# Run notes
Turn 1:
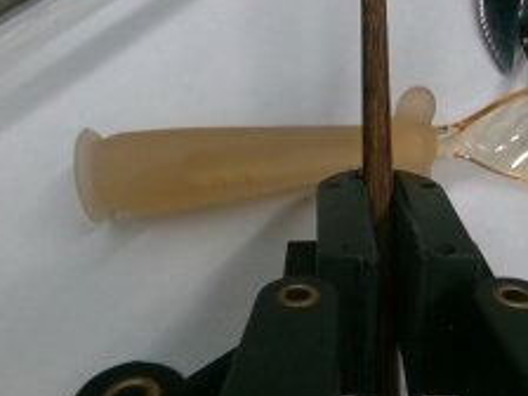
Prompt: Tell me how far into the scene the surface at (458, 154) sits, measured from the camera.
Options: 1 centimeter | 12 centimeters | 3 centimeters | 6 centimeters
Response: 12 centimeters

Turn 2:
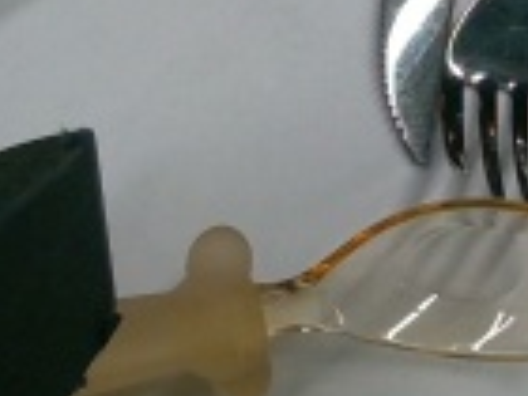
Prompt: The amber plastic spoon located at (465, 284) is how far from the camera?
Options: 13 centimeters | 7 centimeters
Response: 13 centimeters

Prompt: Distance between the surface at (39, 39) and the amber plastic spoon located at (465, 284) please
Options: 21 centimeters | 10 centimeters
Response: 10 centimeters

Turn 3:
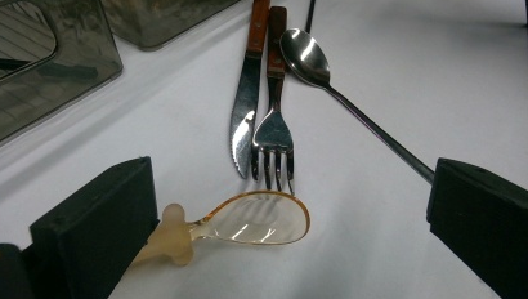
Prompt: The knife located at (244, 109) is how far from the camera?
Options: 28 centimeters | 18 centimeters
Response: 18 centimeters

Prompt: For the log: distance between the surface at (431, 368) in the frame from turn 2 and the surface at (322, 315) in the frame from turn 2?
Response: 2 centimeters.

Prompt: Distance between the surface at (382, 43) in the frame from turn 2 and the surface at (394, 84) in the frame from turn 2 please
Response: 1 centimeter.

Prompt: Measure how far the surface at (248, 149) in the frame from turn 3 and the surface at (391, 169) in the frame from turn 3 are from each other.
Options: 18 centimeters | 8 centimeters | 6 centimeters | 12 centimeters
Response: 8 centimeters

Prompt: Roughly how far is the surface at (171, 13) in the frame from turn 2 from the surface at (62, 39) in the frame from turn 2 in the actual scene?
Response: 2 centimeters.

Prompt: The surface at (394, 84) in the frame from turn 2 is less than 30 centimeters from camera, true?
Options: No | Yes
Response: Yes

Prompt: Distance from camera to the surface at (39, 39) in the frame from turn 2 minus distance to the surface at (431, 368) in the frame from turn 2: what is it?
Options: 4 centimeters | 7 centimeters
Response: 4 centimeters

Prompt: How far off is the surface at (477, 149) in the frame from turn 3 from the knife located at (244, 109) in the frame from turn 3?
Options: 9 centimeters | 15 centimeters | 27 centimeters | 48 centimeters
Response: 15 centimeters

